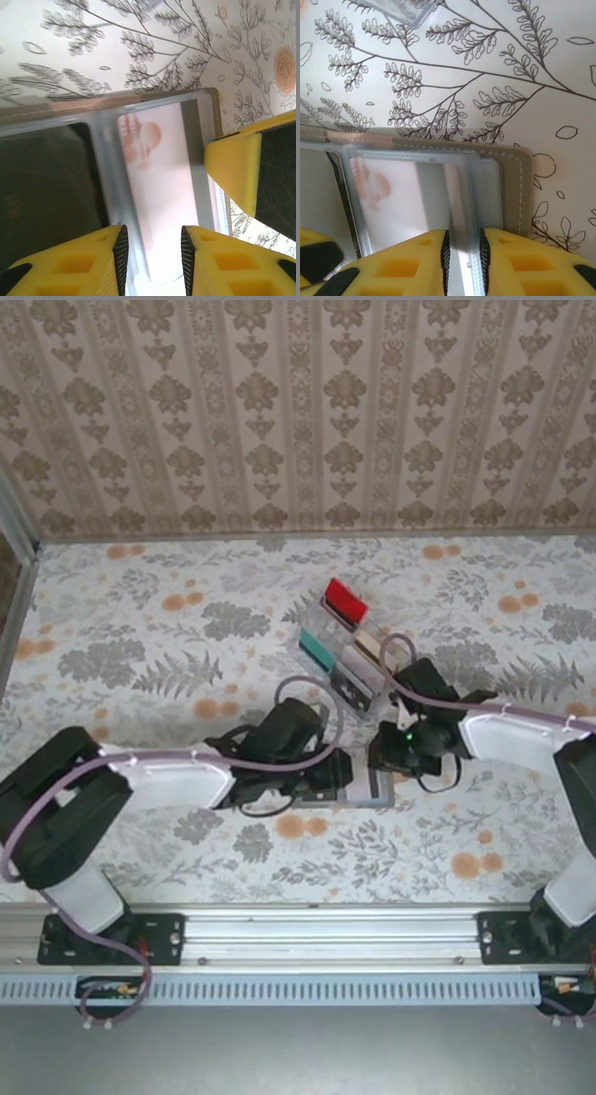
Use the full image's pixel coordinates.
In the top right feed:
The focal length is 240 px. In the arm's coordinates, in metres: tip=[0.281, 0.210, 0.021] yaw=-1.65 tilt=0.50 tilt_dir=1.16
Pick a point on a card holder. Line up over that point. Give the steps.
Card holder: at (513, 179)
Where the gripper would land: (465, 239)
Offset right in the picture ≈ 0.016 m
Offset up in the picture ≈ 0.024 m
Picture right, in the arm's axes = (cos(yaw), sin(yaw)) = (cos(-1.65), sin(-1.65)) = (-0.079, -0.997)
Picture up, in the arm's axes = (-sin(yaw), cos(yaw)) = (0.997, -0.079)
Move = offset right · picture right + offset up · picture up = 0.016 · (-0.079, -0.997) + 0.024 · (0.997, -0.079) = (0.023, -0.018) m
New position = tip + move = (0.281, 0.210) + (0.023, -0.018) = (0.304, 0.192) m
Distance to move = √(0.023² + (-0.018)²) = 0.029 m
Lined up before the move (within 0.02 m)? 0.029 ≥ 0.02, so no
